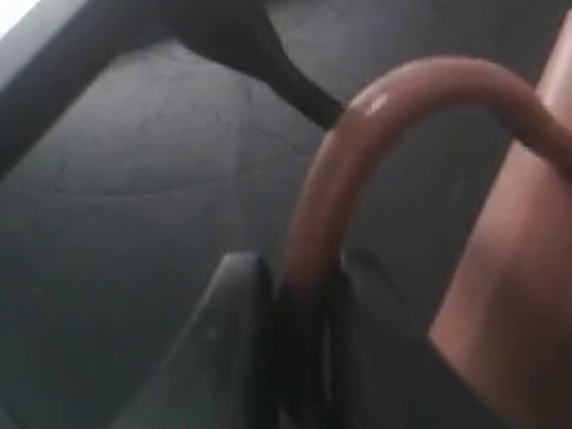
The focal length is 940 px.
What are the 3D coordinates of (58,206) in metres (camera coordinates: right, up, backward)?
(-0.080, 0.003, -0.331)

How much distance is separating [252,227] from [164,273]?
32 millimetres

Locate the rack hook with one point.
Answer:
(246,40)

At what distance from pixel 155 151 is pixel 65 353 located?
7.2 centimetres

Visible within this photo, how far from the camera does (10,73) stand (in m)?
0.130

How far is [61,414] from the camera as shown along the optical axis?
0.289 meters

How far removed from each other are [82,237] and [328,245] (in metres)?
0.222

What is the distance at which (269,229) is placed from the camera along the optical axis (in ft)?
0.925

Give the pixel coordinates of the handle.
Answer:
[418, 102]

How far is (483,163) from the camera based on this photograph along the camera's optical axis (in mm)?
262

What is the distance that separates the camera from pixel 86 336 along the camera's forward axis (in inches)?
11.78

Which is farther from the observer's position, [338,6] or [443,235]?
[338,6]

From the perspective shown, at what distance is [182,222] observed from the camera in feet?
0.991

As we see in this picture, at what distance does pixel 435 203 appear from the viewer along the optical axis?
0.262 m

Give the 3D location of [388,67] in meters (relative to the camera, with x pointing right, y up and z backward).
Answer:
(0.032, 0.045, -0.287)

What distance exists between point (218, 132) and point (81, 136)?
0.061 metres

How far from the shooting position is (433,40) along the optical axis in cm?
28.5
